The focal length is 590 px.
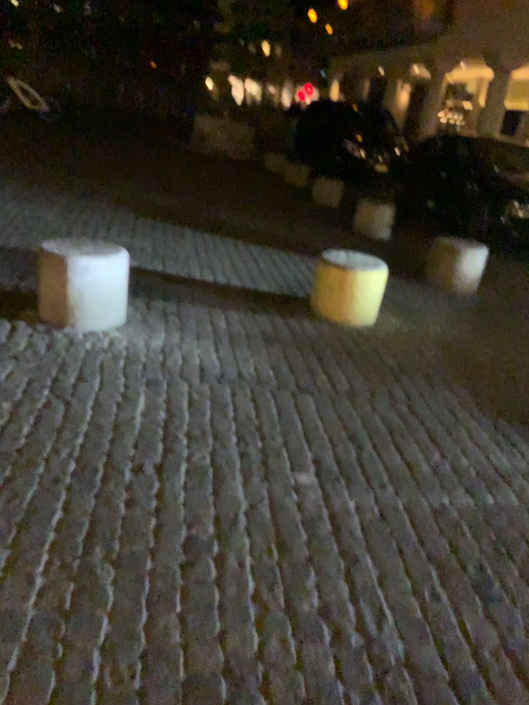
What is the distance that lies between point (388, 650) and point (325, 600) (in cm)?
22

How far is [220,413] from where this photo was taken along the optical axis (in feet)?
9.12

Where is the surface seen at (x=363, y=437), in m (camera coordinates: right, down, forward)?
(0.47, 0.43, 2.76)

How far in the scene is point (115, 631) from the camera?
1557mm

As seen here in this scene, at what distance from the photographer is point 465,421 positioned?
3113 mm

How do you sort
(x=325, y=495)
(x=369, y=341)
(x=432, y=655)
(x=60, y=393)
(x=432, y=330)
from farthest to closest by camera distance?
1. (x=432, y=330)
2. (x=369, y=341)
3. (x=60, y=393)
4. (x=325, y=495)
5. (x=432, y=655)

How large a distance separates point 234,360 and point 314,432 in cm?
84

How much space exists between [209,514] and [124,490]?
0.32 metres

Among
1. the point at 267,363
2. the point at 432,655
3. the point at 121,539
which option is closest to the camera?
the point at 432,655

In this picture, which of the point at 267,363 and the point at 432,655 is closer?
the point at 432,655

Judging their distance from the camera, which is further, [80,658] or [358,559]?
[358,559]

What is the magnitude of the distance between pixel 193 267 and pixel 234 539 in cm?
322

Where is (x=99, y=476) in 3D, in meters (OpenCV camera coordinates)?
(-0.60, 0.48, 2.17)

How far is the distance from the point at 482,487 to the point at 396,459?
366mm

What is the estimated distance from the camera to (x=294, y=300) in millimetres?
4574

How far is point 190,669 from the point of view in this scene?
1.49 meters

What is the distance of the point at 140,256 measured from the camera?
4.90m

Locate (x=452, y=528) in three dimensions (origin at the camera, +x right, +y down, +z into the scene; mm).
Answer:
(697, 681, 2193)

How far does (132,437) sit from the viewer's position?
2.45m

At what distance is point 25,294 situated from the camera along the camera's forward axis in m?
3.77

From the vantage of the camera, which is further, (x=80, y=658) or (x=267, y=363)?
(x=267, y=363)

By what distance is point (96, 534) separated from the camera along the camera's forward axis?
6.17ft

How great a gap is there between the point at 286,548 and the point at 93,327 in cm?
195
